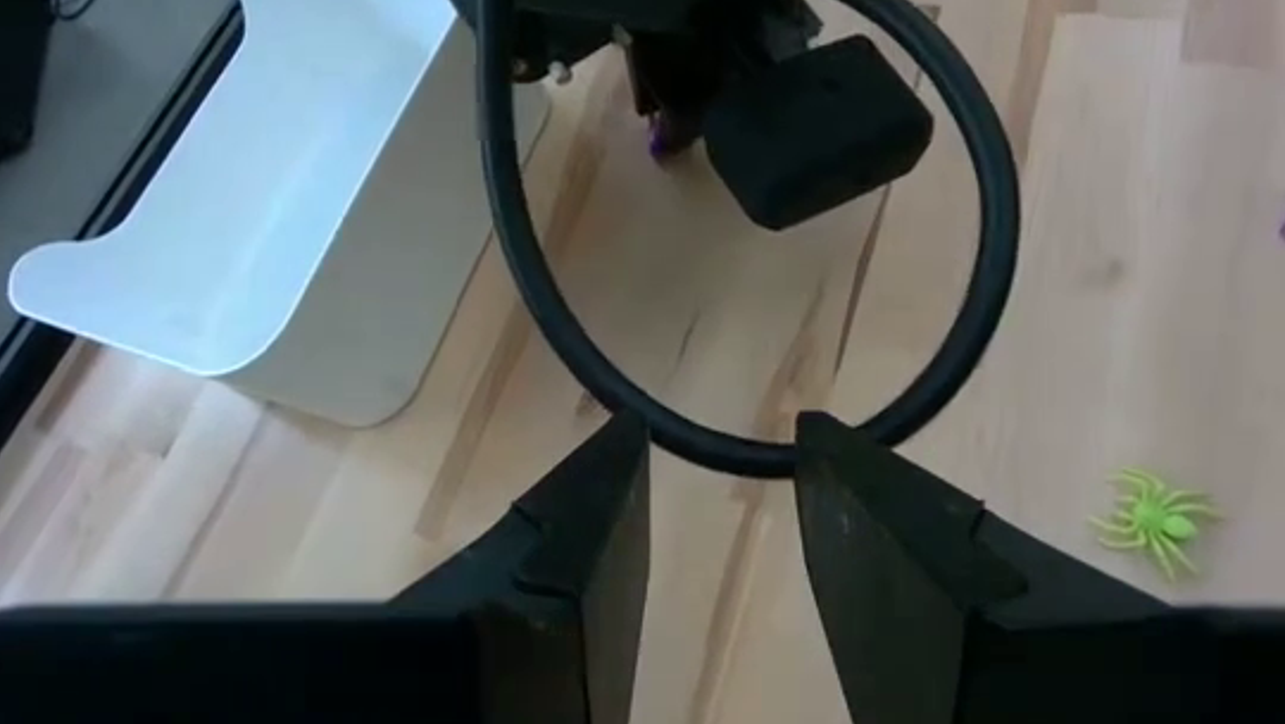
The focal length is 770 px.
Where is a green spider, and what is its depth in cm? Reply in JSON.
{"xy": [1152, 515], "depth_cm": 21.9}
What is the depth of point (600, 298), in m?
0.302
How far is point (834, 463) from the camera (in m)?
0.087
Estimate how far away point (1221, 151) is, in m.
0.259
